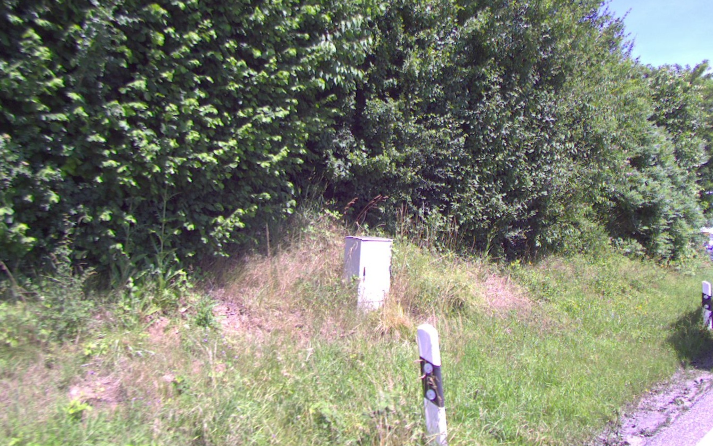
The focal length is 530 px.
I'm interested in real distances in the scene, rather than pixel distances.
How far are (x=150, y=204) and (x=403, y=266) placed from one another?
342cm

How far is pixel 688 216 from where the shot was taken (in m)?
21.3

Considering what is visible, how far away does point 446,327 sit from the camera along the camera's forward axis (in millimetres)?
7264

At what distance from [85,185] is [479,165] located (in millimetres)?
7615

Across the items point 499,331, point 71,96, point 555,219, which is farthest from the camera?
point 555,219

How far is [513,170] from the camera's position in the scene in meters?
11.0

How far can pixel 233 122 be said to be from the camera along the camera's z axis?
19.1ft

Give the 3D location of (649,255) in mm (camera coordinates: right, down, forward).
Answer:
(10522, 1145, 19502)

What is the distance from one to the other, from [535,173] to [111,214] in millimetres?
8972

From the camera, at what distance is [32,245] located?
4.54m

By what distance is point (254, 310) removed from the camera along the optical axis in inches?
239

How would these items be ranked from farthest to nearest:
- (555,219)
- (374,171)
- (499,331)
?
(555,219) → (374,171) → (499,331)

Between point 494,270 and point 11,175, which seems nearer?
point 11,175

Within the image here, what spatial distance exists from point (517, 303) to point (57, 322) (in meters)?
7.48

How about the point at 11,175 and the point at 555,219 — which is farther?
the point at 555,219

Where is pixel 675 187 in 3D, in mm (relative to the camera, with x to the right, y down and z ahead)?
(12319, -1279, 21129)

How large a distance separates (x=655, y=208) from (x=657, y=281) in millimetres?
3837

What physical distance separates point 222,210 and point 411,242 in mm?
3909

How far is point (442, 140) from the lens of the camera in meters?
9.97

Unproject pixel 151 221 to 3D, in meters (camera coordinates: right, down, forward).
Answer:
(-2.21, -0.02, 5.62)

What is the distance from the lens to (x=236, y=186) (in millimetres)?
6380

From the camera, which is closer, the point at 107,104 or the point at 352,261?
the point at 107,104

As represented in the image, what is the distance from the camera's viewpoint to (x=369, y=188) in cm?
928
